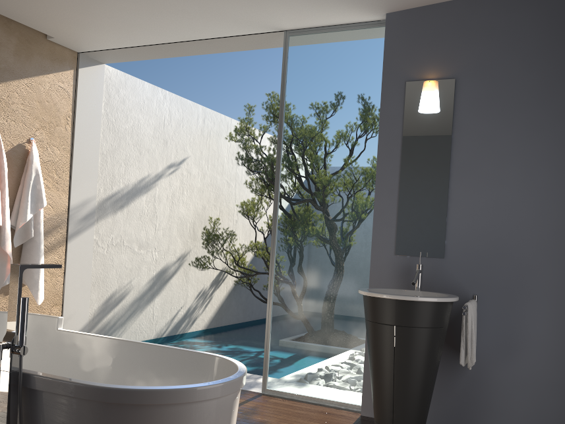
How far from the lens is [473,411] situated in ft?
12.8

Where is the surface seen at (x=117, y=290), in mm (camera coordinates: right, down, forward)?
(-1827, 869, 6476)

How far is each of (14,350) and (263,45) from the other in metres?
3.67

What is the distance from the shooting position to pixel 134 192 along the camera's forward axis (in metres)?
6.70

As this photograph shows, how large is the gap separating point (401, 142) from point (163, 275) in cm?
395

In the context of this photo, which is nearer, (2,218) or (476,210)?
(476,210)

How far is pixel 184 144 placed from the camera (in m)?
7.51

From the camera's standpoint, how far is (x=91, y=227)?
6.13 meters

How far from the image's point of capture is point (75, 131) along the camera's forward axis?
5908 millimetres

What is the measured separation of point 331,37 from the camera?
15.5 feet

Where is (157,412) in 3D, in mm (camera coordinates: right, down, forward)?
(-498, 797, 2295)

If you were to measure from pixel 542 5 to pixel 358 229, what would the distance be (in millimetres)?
1986

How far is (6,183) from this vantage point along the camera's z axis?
5090 millimetres

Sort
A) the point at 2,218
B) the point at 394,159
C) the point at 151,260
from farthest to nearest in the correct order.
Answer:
the point at 151,260 → the point at 2,218 → the point at 394,159

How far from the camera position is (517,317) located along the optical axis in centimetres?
382

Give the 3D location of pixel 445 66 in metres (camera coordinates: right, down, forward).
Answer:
(1.16, -1.04, 4.18)

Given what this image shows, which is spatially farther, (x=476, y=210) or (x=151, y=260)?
(x=151, y=260)

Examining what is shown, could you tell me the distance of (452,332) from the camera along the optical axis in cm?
400

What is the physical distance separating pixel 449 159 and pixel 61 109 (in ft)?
12.3

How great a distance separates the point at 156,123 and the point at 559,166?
4679 mm

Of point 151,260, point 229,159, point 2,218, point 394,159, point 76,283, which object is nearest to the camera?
point 394,159

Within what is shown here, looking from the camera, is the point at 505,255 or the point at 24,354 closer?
the point at 24,354

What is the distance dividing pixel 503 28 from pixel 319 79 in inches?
56.3
